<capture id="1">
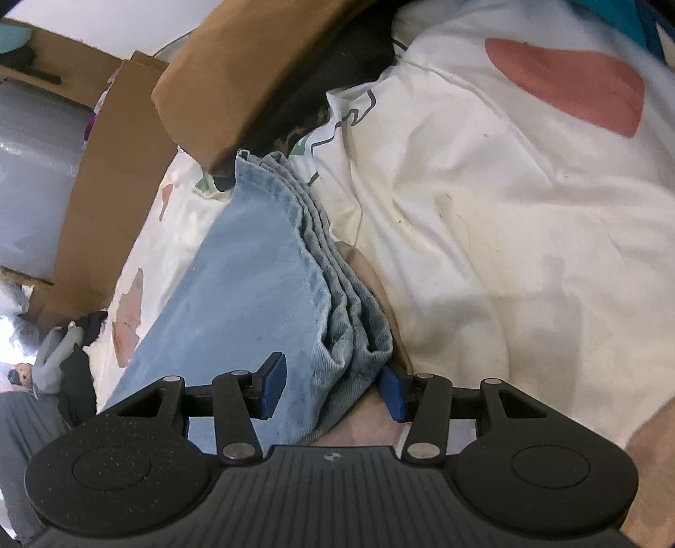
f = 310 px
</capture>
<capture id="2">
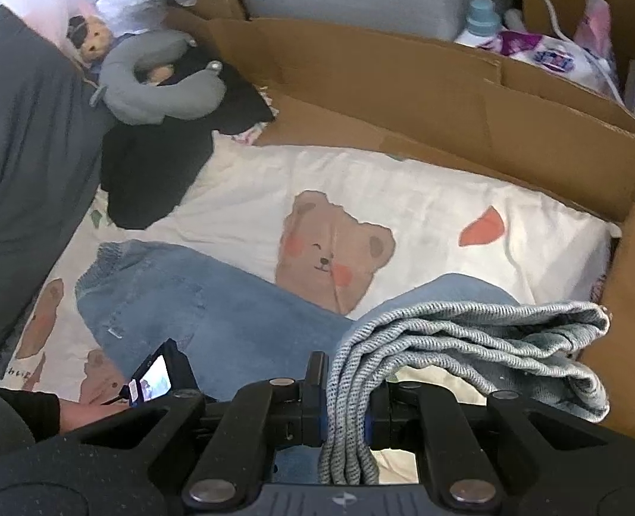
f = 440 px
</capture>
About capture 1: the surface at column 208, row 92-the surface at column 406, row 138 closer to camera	the surface at column 406, row 138
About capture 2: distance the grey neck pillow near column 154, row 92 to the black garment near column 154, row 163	14.9 cm
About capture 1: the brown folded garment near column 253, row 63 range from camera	21.1 cm
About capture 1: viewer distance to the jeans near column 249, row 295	23.4 cm
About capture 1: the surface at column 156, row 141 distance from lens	50.0 cm
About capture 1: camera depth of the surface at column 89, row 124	46.2 cm
